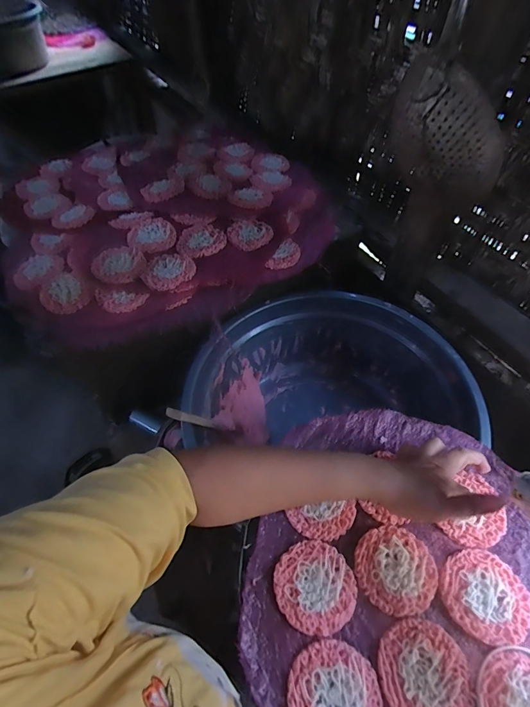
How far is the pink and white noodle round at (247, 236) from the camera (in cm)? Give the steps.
Endpoints: (227, 235), (273, 235)
True span ≈ 7.9 cm
Apparent span = 273 - 227 = 46 px
Focal length ≈ 360 px
Depth = focal length · true span / apparent span = 360 · 7.9 / 46 = 61.8 cm
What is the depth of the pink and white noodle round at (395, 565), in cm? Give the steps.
Endpoints: (395, 526), (395, 617)
True span ≈ 9.5 cm
Apparent span = 617 - 526 = 91 px
Depth = focal length · true span / apparent span = 360 · 9.5 / 91 = 37.6 cm
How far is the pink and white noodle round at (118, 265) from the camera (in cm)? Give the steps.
Endpoints: (90, 265), (145, 265)
True span ≈ 8.5 cm
Apparent span = 145 - 90 = 55 px
Depth = focal length · true span / apparent span = 360 · 8.5 / 55 = 55.6 cm
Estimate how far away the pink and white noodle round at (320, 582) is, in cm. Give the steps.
Endpoints: (316, 540), (317, 636)
True span ≈ 9.8 cm
Apparent span = √((317 - 316)² + (636 - 540)²) = 96 px
Depth = focal length · true span / apparent span = 360 · 9.8 / 96 = 36.8 cm
